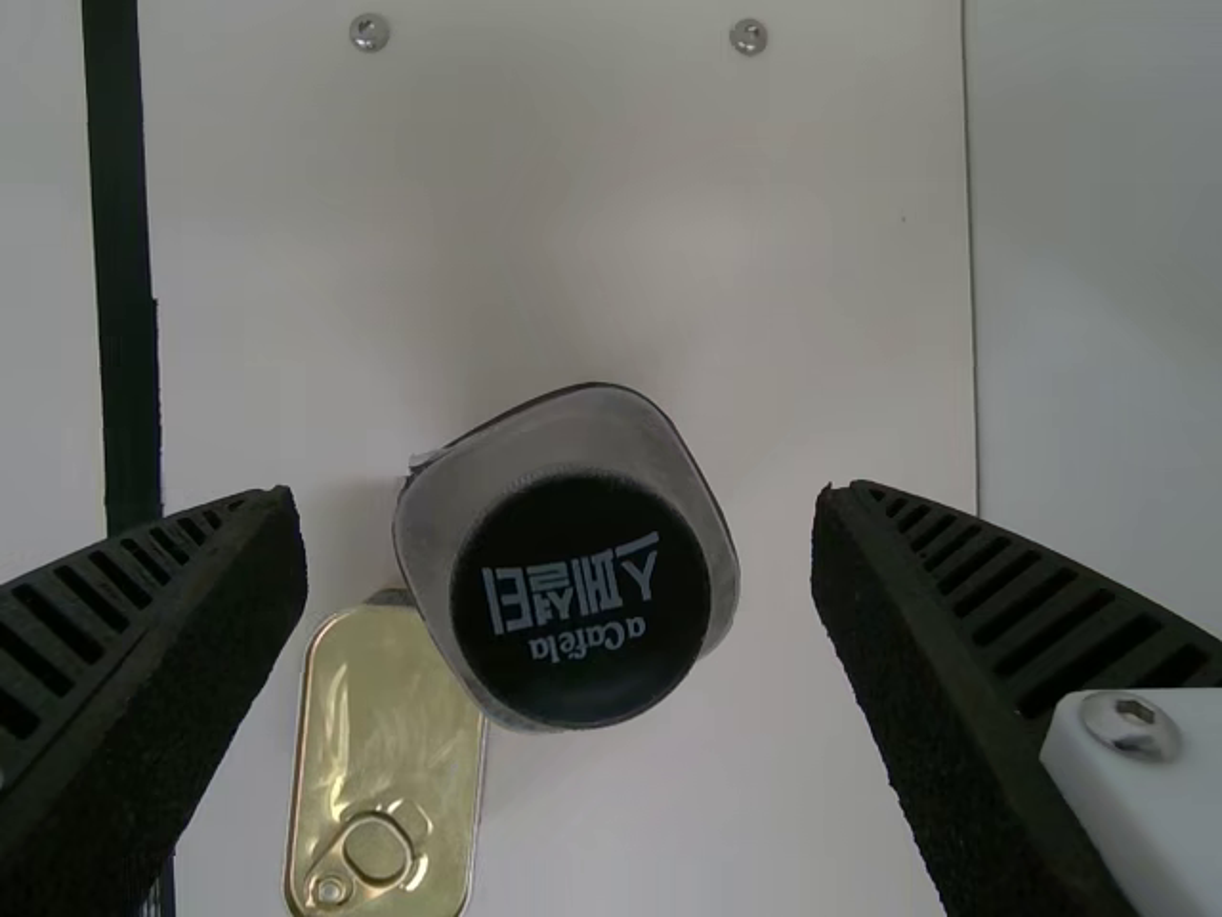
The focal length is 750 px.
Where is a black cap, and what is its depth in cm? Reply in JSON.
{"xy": [579, 591], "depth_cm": 11.1}
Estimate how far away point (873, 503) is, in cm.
10.6
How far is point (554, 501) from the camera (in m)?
0.111
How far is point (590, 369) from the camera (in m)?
0.276
